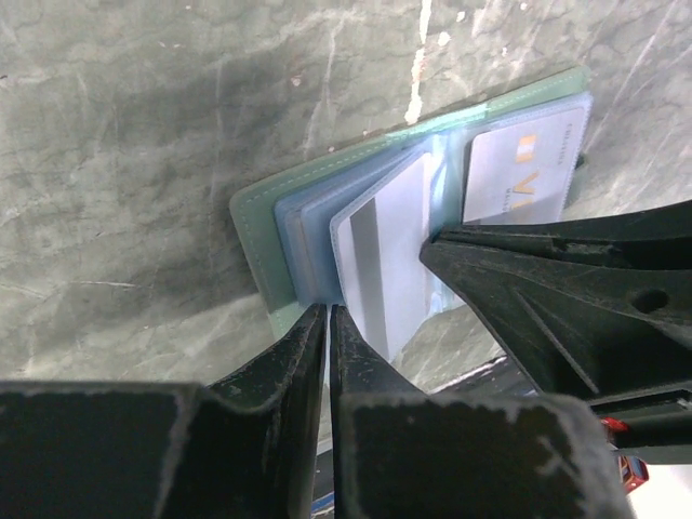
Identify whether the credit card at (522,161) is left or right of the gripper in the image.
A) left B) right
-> B)
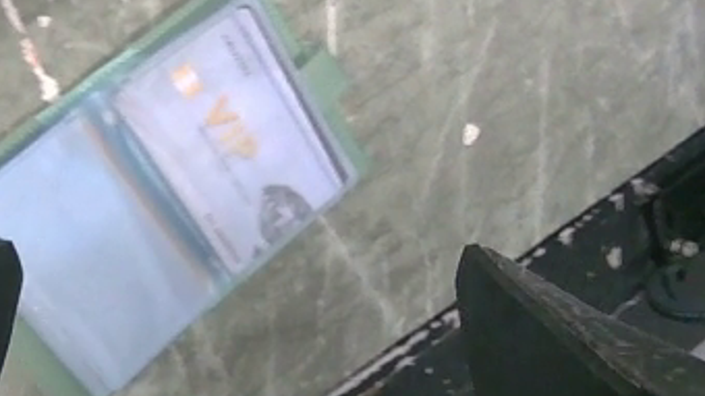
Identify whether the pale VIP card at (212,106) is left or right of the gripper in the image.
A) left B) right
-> A)
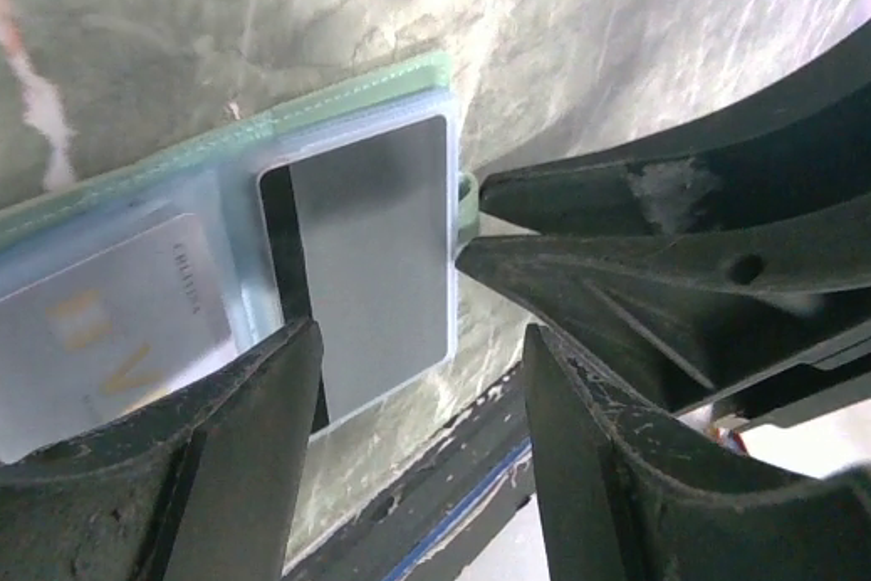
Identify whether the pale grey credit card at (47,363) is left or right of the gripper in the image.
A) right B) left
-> B)
